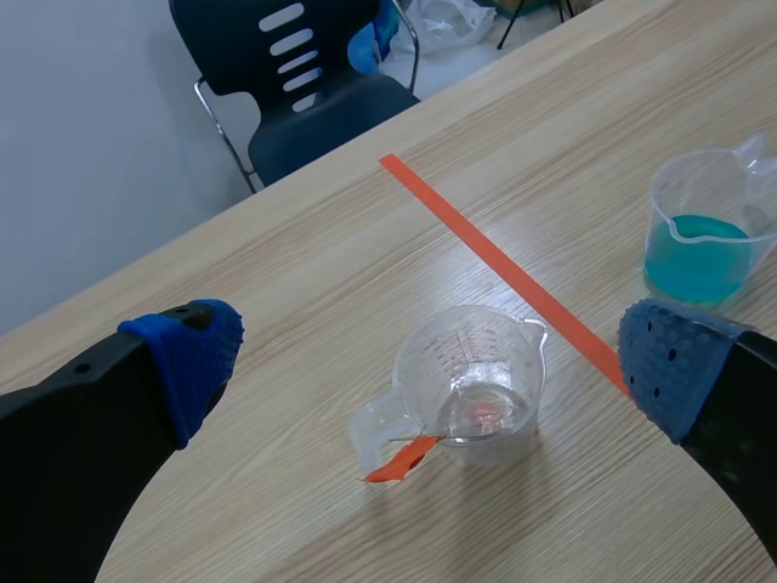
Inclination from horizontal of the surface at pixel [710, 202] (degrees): 88
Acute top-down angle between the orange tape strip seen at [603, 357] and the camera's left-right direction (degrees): 59
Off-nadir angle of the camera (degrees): 39
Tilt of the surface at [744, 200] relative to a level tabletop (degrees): 85
